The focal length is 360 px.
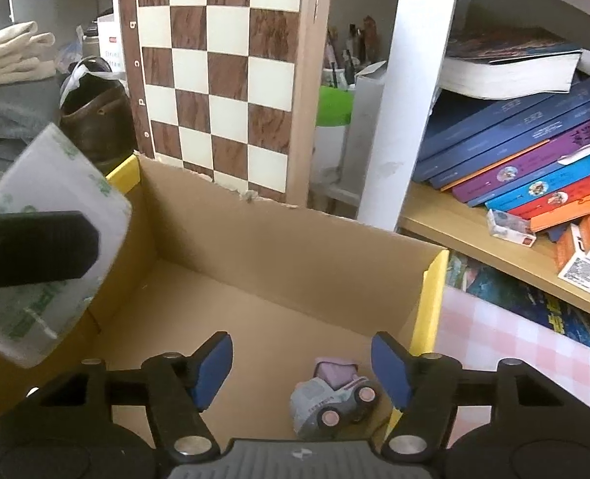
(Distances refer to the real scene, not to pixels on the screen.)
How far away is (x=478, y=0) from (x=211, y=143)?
43.0 cm

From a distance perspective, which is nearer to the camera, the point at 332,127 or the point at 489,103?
the point at 489,103

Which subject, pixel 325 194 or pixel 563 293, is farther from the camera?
pixel 325 194

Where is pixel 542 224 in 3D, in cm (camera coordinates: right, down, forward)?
(26.5, -1.9, 32.8)

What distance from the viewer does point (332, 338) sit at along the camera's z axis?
0.293 m

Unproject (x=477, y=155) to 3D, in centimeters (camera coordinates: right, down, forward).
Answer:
(19.1, -9.0, 34.5)

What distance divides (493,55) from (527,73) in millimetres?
32

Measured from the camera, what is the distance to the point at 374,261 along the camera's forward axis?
0.782 feet

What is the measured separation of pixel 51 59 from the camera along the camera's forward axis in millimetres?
304

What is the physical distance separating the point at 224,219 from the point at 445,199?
0.249 metres

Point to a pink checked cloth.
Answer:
(531, 357)

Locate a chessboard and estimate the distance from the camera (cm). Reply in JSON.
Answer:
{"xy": [219, 58], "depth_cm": 20.5}

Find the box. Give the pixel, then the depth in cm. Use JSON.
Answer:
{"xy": [262, 239], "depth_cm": 26.8}

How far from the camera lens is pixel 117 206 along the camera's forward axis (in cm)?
11.3

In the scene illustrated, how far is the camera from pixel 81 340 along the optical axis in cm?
24.9

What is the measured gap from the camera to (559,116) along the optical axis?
0.275 metres

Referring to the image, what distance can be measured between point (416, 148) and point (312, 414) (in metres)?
0.218

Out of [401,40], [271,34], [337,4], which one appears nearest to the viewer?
[271,34]

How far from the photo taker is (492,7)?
37.6cm

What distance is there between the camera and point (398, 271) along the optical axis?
23.5cm
